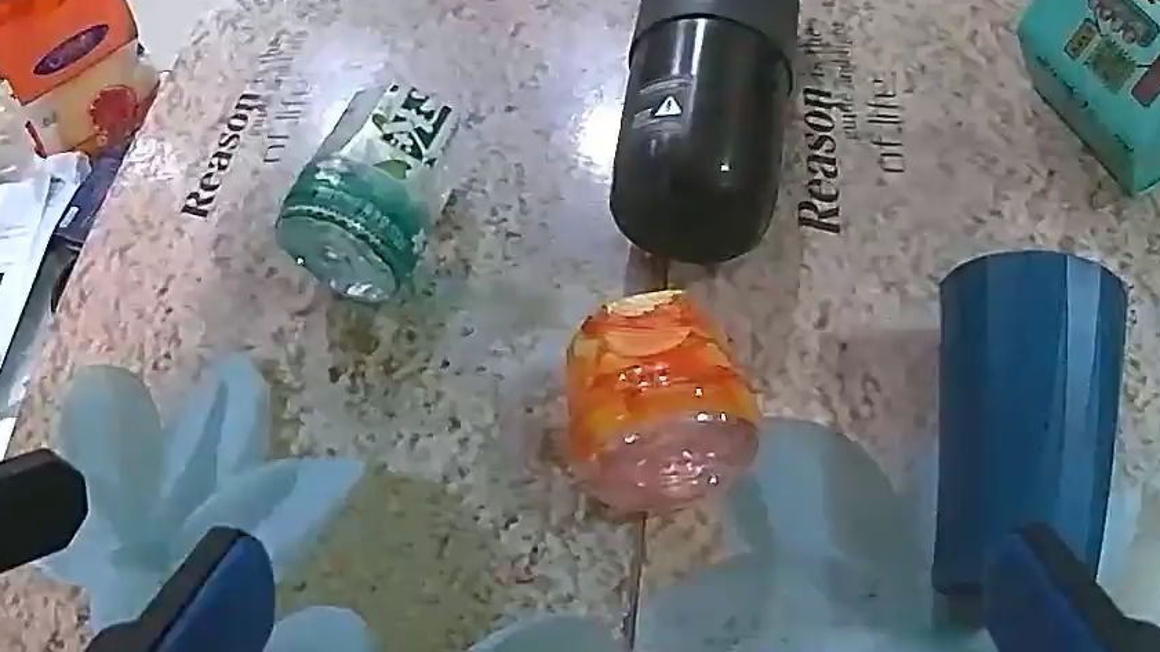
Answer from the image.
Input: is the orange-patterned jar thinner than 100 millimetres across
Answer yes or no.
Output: yes
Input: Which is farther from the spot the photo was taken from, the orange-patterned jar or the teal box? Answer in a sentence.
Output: The teal box is deeper.
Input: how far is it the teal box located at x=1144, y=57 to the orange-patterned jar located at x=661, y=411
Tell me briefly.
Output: Approximately 257 millimetres.
